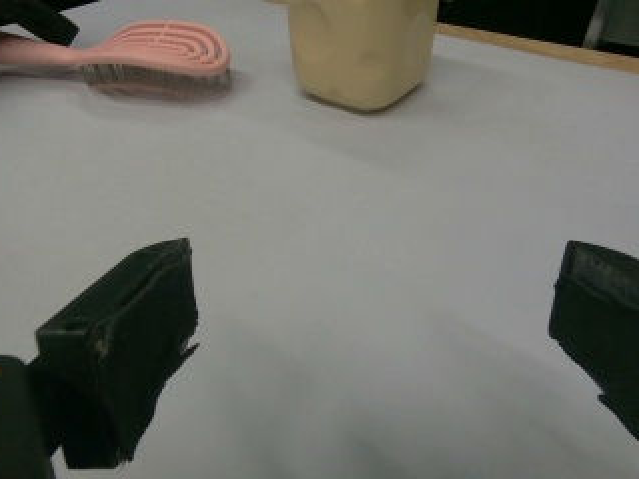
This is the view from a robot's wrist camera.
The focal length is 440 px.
Locate a brush and estimate the distance from the camera (cm). Write "None" for anything that's not in the picture.
(160, 46), 32.0 centimetres
